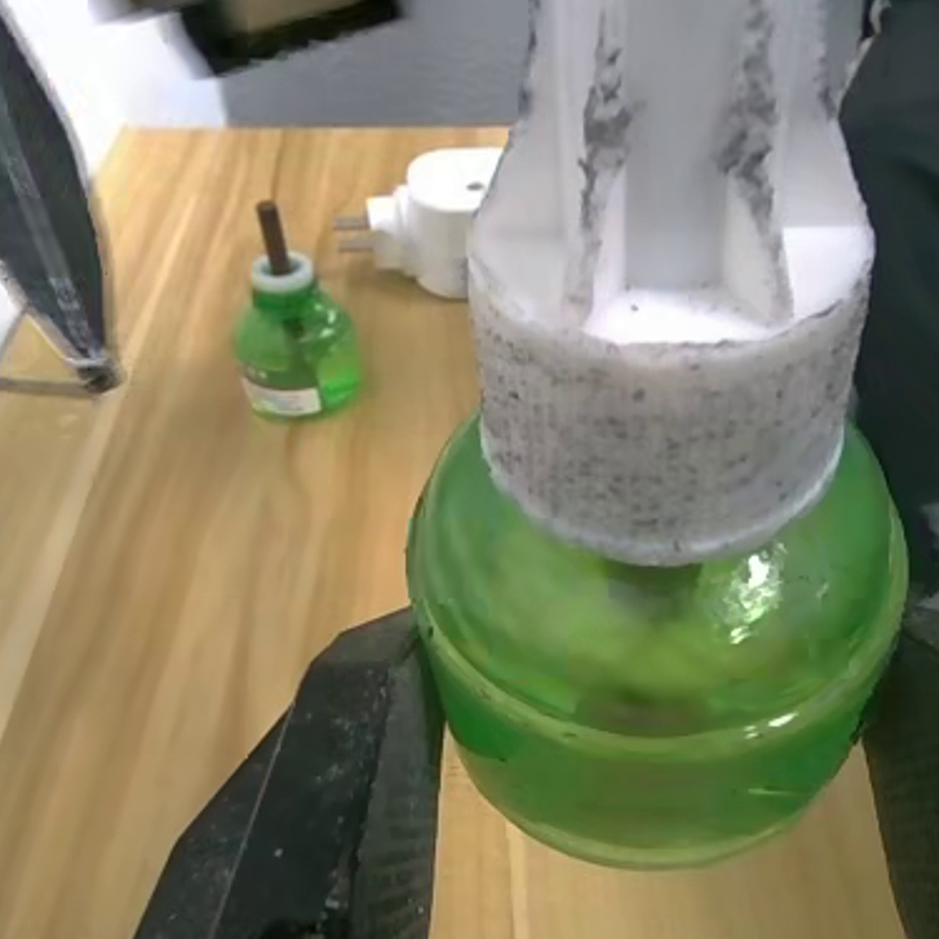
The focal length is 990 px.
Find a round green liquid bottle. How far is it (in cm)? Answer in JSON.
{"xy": [654, 714], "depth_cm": 7.3}
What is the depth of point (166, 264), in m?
0.417
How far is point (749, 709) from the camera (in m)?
0.073
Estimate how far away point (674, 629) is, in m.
0.070
